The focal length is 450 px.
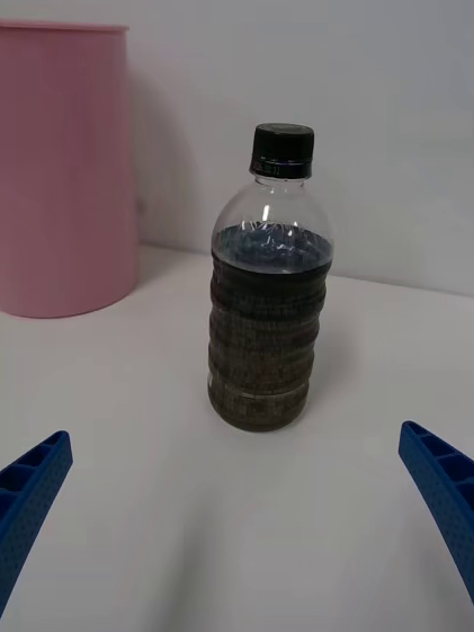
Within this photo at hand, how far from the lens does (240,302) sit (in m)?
0.241

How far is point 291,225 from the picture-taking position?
22.9 centimetres

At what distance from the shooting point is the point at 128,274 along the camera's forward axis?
0.430 m

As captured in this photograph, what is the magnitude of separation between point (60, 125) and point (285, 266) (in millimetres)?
209

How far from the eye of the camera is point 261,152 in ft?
0.715

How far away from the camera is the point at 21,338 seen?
367mm

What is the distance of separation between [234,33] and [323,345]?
289mm

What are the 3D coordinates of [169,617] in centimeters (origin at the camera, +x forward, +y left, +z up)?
(19.7, 3.0, -13.6)

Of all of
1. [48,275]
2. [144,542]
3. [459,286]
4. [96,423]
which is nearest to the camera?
[144,542]

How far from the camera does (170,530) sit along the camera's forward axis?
232mm

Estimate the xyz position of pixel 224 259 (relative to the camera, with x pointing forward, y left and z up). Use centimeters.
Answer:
(23.6, 0.7, 3.0)

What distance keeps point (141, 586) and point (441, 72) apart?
0.429 m

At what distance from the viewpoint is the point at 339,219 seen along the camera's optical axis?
0.458 metres

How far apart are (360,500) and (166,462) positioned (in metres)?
0.116

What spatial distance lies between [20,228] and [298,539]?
300 millimetres

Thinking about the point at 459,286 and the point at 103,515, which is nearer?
the point at 103,515

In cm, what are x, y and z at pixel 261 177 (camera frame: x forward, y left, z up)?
(22.5, -1.3, 7.0)

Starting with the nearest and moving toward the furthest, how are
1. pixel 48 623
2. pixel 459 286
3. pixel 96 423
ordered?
pixel 48 623 < pixel 96 423 < pixel 459 286

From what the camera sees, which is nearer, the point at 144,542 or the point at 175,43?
the point at 144,542

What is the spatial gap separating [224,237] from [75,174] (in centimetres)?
17.1

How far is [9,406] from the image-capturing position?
0.988 ft

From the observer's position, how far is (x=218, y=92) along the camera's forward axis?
42.2 centimetres
